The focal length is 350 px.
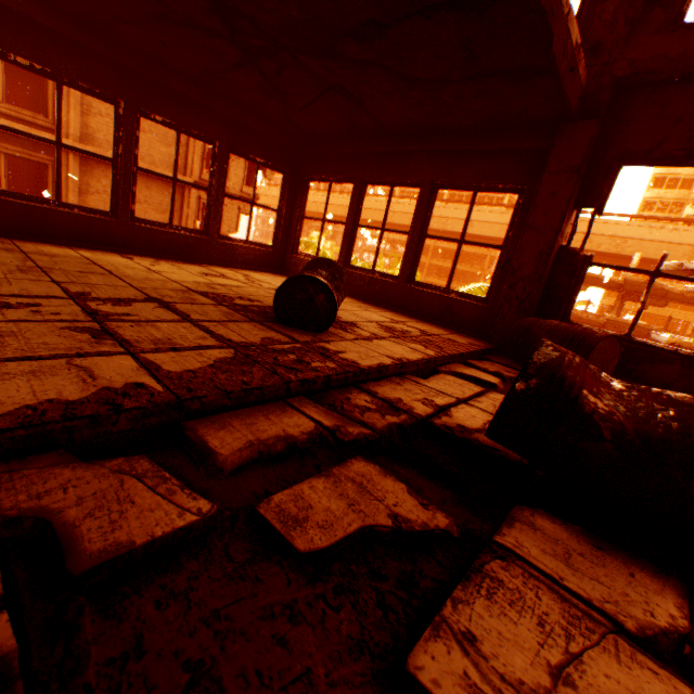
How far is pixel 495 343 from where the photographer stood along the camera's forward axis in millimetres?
4496

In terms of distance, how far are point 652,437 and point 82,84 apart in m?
6.46

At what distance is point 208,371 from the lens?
1.71 m

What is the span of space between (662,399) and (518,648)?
113cm

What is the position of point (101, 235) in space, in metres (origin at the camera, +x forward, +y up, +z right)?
(4.95, 1.59, -3.50)

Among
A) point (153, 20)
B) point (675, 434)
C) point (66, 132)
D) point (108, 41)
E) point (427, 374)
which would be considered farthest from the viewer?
point (66, 132)

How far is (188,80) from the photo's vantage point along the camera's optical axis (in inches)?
196

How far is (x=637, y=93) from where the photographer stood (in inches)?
142

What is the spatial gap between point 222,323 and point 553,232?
3.78m

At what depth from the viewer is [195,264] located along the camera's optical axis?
19.1 feet

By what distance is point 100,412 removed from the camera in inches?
46.6

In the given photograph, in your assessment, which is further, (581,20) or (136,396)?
(581,20)

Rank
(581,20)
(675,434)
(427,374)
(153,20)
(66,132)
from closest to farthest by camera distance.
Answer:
(675,434), (427,374), (153,20), (581,20), (66,132)

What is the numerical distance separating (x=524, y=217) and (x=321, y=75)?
296 centimetres

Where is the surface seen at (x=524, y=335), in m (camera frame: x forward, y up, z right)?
(3.94, 0.13, 2.01)

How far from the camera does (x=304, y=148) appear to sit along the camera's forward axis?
21.9 feet

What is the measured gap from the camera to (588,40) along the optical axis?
3713 millimetres

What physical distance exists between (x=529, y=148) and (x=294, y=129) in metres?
3.87

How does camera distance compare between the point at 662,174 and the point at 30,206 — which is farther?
the point at 662,174

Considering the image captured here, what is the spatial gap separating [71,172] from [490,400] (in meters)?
18.7

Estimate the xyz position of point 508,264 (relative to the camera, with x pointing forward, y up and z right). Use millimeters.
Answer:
(4531, 1083, 2103)

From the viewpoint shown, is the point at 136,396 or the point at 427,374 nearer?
the point at 136,396

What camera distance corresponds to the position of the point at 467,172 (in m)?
4.80
